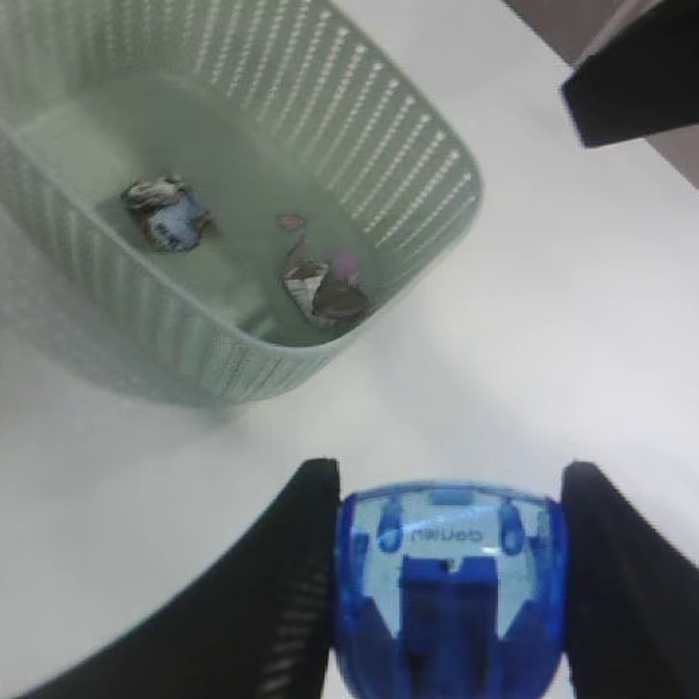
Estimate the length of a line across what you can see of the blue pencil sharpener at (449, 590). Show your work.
Physical size ≈ 3.2 cm
Edges: (337, 590), (564, 590)
Size in pixels = 564 - 337 = 227 px
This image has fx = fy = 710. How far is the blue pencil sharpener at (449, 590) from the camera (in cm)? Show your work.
Depth = focal length · physical size / size in pixels = 710 · 3.2 / 227 = 10.0 cm
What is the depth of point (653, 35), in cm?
18.6
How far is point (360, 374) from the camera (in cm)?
36.0
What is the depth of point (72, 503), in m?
0.284
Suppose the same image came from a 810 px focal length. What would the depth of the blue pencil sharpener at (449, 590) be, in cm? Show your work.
Depth = focal length · physical size / size in pixels = 810 · 3.2 / 227 = 11.4 cm
